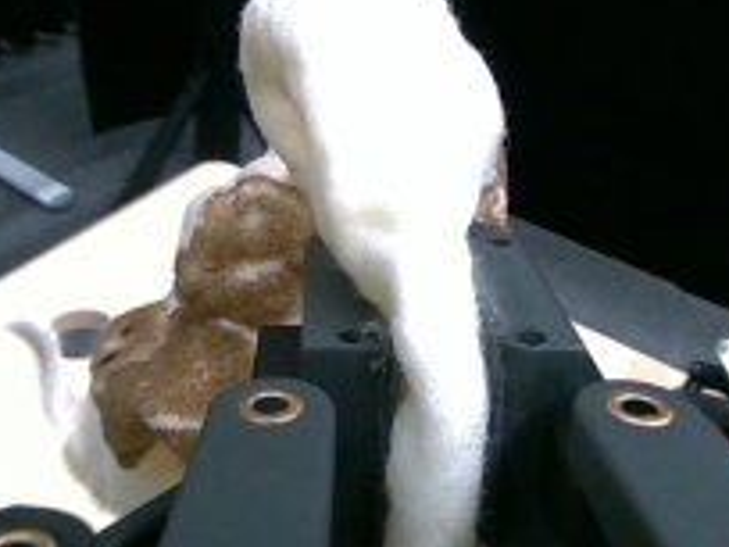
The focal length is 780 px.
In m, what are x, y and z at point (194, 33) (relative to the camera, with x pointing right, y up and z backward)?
(-0.356, 0.503, -1.587)

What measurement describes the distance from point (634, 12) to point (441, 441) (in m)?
0.970

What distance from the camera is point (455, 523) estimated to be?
8.3 cm

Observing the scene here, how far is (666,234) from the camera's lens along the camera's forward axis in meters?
1.041

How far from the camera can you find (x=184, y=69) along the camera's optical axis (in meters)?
1.660

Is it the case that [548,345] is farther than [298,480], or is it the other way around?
[548,345]

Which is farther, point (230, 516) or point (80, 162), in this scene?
point (80, 162)

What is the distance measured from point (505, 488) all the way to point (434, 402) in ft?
0.042

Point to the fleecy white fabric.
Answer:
(387,166)

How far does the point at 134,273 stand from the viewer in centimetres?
58.5

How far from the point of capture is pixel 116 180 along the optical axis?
1812 millimetres

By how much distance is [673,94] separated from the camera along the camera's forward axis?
0.954 m

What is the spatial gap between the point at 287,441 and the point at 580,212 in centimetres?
107.3

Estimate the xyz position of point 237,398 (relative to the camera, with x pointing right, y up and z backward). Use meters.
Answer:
(-0.012, -0.012, -0.075)

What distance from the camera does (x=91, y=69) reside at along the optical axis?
157.8 cm

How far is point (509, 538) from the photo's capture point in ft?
0.282

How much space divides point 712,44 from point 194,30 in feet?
3.447

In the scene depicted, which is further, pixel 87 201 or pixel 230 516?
pixel 87 201
